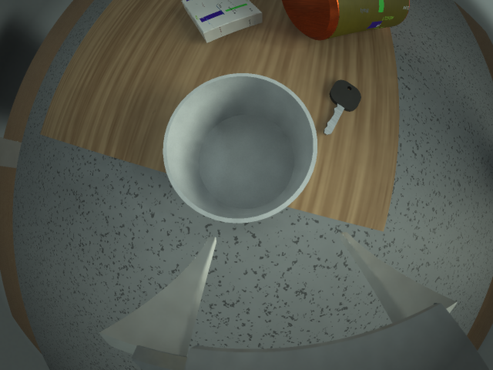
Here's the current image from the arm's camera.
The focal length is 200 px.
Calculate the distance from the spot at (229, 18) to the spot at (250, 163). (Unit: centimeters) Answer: About 13 cm
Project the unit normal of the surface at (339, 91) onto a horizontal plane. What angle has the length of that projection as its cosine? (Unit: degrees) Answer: About 90°
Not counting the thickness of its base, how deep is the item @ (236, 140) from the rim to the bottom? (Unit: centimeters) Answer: About 5 cm
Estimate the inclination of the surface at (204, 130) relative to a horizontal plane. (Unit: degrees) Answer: About 87°
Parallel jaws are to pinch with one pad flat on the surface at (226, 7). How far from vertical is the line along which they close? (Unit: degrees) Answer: About 0°
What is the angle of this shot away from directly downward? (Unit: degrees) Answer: About 5°
